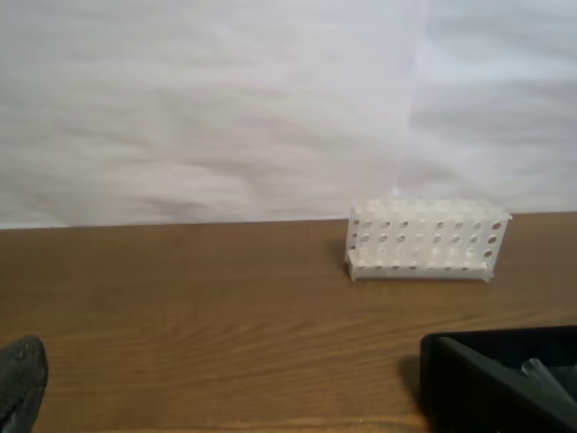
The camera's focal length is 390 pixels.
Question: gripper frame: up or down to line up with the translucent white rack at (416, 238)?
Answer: down

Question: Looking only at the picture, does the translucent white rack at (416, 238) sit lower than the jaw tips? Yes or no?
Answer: No.

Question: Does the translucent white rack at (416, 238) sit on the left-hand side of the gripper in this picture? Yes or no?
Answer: No.

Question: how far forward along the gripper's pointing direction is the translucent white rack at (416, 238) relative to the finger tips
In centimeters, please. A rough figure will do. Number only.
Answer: 36

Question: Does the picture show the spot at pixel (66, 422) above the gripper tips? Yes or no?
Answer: No.

